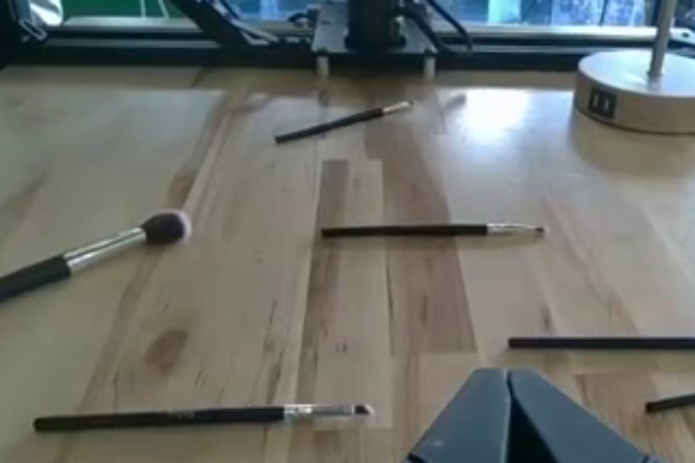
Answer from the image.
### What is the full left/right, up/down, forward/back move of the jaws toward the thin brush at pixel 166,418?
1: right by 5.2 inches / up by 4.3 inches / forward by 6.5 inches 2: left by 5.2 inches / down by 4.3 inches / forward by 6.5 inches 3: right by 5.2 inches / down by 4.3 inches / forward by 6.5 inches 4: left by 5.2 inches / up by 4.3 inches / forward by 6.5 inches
2

